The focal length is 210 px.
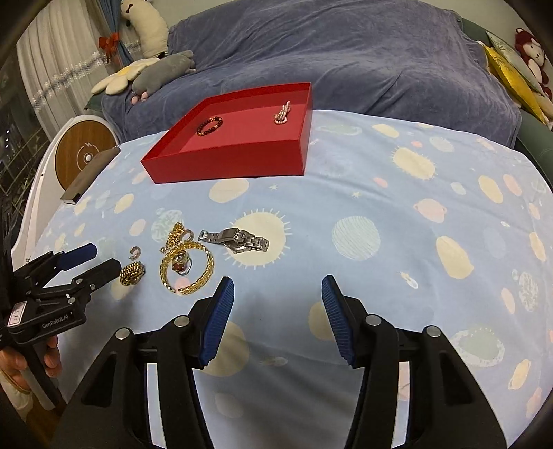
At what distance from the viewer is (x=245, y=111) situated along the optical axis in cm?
40.6

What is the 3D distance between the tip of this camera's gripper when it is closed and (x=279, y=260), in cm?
5.5

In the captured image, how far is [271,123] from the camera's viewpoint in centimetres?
34.6

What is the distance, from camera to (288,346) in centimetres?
13.6

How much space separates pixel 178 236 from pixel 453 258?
28.7 cm

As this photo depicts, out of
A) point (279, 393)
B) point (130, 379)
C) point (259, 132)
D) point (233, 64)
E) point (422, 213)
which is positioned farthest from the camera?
point (233, 64)

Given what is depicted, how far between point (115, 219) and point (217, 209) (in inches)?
7.54

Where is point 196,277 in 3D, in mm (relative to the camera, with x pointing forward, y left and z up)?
(186, 76, -50)

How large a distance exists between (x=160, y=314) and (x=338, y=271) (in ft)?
0.547

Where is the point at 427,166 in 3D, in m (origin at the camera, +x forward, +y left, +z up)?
(0.226, -0.203, 0.078)

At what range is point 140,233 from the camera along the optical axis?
0.779 feet

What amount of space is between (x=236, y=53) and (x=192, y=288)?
4.220 feet

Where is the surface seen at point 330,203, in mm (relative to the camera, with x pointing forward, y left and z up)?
(213, -55, 21)

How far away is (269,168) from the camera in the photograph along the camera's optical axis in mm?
243

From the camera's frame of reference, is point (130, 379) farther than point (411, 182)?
No

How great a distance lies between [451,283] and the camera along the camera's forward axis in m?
0.133

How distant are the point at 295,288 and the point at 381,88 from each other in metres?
0.765

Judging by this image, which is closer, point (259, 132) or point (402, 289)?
point (402, 289)

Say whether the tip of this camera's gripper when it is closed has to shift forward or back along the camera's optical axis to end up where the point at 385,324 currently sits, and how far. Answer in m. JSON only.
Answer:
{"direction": "back", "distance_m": 0.055}

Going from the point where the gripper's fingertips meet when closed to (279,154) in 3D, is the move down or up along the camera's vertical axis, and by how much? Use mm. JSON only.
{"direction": "up", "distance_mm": 113}

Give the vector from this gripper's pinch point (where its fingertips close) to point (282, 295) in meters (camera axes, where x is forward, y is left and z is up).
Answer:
(0.034, -0.004, -0.021)

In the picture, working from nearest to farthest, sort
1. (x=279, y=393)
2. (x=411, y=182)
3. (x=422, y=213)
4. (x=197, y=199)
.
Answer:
(x=279, y=393) < (x=422, y=213) < (x=411, y=182) < (x=197, y=199)

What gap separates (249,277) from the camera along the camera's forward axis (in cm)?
17.9

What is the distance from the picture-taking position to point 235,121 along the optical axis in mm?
383

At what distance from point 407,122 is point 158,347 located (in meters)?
0.440

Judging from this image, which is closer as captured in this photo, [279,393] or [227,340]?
[279,393]

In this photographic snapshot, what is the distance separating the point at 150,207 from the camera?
0.873ft
